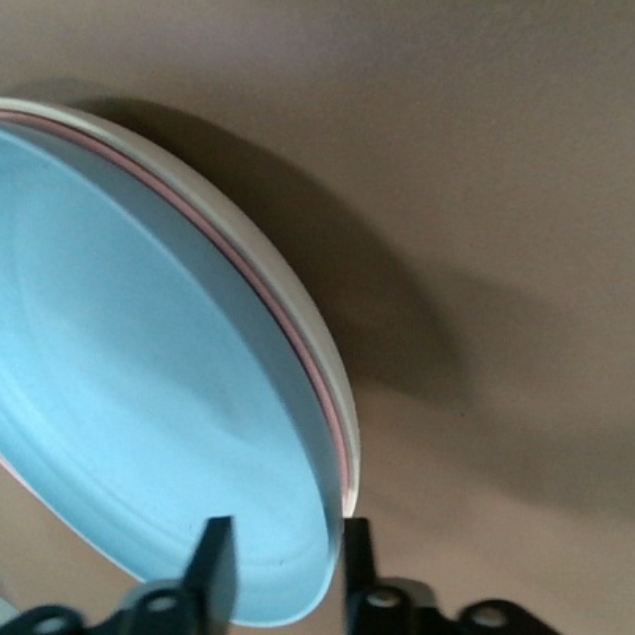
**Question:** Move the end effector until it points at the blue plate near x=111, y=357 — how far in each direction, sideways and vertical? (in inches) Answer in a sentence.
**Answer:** Move 2.8 inches to the left and 1.5 inches up to align with the blue plate near x=111, y=357.

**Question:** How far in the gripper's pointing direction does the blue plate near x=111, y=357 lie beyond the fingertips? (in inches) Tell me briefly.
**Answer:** Roughly 2.8 inches ahead of the tips.

